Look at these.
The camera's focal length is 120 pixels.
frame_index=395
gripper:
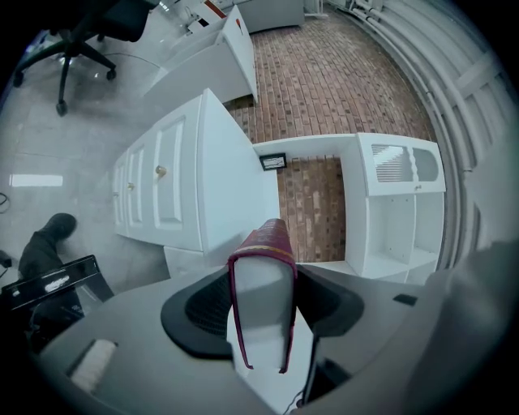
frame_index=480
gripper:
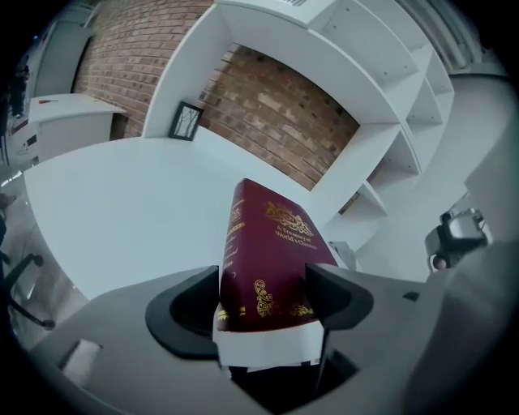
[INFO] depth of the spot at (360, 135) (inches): 16.0
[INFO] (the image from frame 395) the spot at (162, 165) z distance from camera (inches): 10.4
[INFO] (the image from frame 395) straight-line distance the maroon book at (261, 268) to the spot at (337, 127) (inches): 42.0
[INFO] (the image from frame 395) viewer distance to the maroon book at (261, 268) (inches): 3.0
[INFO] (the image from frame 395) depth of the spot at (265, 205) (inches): 30.5
